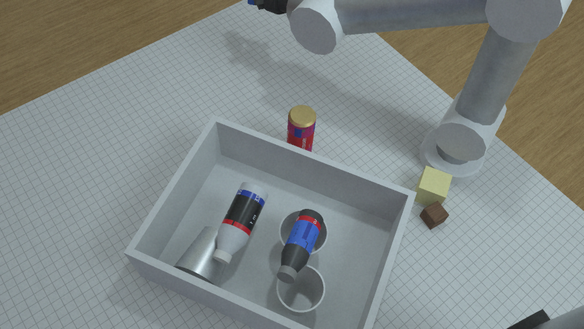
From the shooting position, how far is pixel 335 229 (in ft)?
3.007

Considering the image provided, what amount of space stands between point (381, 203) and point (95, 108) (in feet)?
2.131

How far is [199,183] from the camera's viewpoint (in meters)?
0.934

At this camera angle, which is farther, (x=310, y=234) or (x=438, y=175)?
(x=438, y=175)

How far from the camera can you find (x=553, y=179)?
6.237ft

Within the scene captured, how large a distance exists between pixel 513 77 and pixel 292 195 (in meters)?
0.448

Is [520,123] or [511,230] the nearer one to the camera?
[511,230]

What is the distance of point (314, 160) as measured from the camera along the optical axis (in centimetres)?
86.3

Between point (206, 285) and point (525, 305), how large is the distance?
0.571 m

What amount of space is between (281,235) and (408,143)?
37.9 centimetres

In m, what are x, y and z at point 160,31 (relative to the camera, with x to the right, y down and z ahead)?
(-0.615, -0.622, 2.229)

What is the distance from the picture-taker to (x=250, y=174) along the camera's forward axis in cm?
97.1

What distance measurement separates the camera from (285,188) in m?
0.958

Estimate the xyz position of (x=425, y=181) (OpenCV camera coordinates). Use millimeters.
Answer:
(258, 33, 920)

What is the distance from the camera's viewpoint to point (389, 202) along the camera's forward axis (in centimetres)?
87.1

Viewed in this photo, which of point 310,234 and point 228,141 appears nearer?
point 310,234

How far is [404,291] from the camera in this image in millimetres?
863
